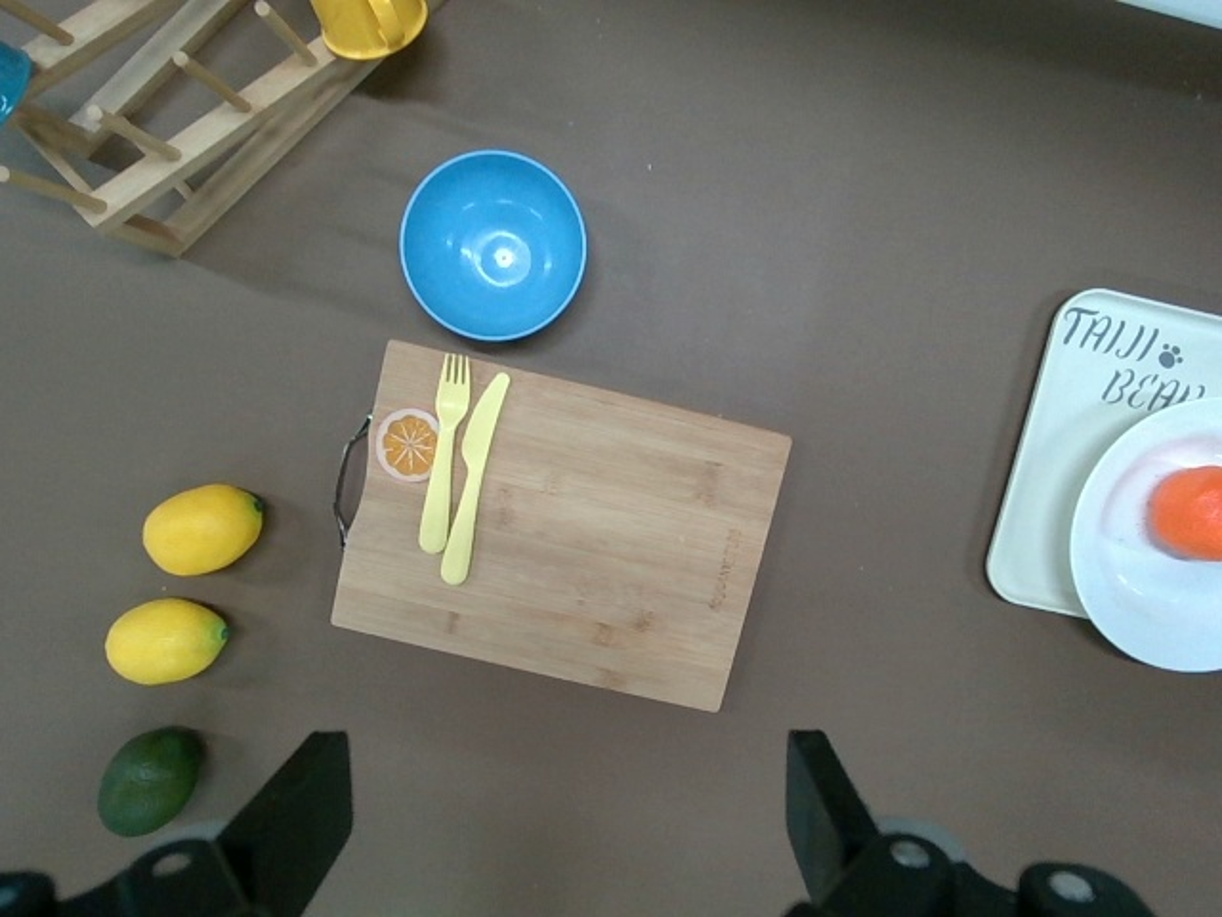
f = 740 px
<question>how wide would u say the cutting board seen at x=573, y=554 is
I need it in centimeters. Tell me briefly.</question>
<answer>32.3 centimeters</answer>
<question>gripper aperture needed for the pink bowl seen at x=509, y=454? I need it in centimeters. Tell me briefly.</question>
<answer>This photo doesn't show any pink bowl.</answer>
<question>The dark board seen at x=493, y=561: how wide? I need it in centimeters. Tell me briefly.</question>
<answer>I don't see a dark board.</answer>
